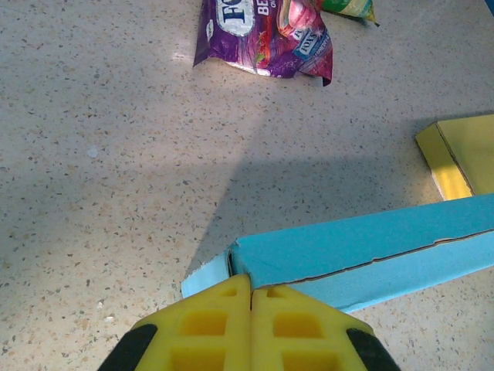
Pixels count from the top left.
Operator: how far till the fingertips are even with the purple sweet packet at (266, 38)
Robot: 25 cm
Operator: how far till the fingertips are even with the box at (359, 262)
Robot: 2 cm
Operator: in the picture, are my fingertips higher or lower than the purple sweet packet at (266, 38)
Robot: lower
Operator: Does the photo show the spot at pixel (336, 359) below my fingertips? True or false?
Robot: true
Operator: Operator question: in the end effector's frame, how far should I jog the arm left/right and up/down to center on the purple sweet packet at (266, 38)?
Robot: right 1 cm / up 7 cm
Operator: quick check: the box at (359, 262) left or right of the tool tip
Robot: right
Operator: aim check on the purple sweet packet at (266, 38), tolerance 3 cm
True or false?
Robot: false
